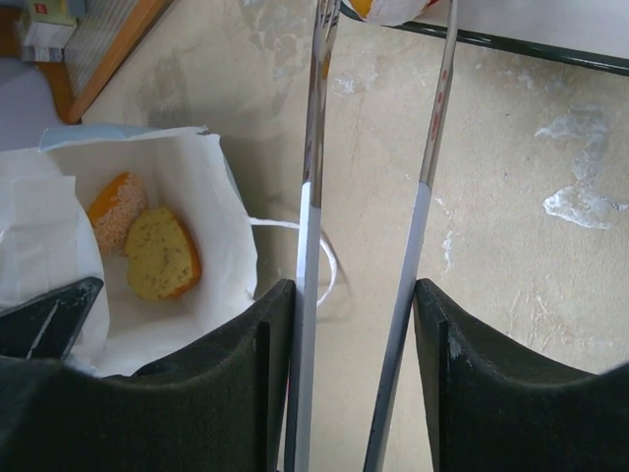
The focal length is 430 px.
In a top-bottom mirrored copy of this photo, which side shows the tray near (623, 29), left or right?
right

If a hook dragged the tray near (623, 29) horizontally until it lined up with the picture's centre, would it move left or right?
left

